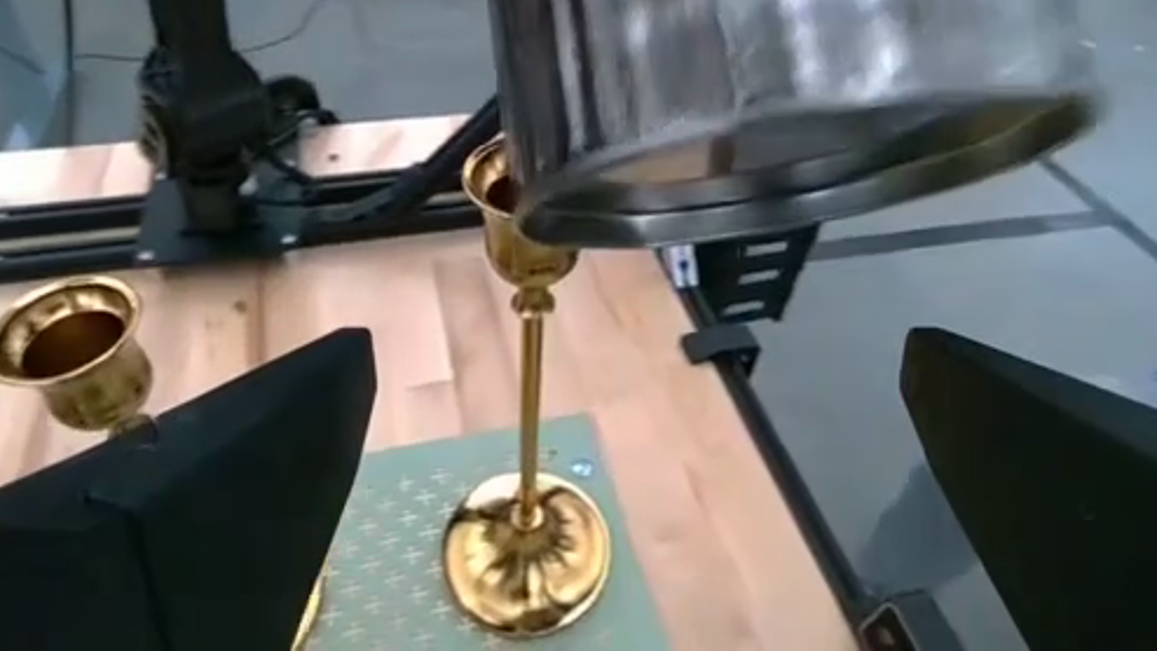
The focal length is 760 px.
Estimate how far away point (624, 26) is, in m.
0.105
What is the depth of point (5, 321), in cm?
17.5
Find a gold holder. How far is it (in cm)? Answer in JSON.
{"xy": [64, 350], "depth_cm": 18.1}
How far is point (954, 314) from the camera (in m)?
1.961
